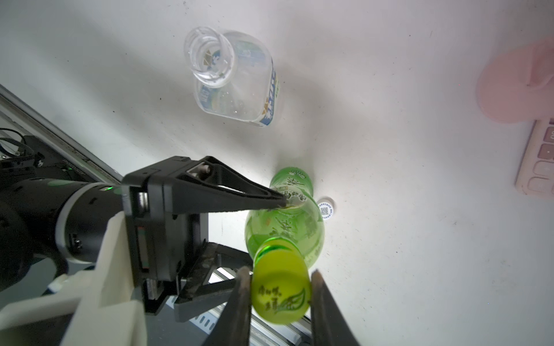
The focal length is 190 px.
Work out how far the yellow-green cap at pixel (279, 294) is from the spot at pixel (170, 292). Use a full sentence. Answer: The actual distance between the yellow-green cap at pixel (279, 294) and the spot at pixel (170, 292) is close to 0.111 metres.
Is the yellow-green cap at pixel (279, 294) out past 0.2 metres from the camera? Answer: no
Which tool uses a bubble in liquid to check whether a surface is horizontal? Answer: A spirit level does this.
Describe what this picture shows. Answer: Black robot grippers work around a green object on a pale surface, with a clear bottle, a small white disc and pink items nearby.
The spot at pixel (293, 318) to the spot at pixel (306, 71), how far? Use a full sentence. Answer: The spot at pixel (293, 318) and the spot at pixel (306, 71) are 0.293 metres apart.
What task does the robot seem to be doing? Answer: It seems to be handling a green bottle with its grippers, perhaps to open or close it.
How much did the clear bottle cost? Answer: The photo gives no way to tell its price.
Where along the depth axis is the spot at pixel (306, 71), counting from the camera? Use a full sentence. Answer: Seen from the camera, the spot at pixel (306, 71) lies at a depth of 0.295 metres.
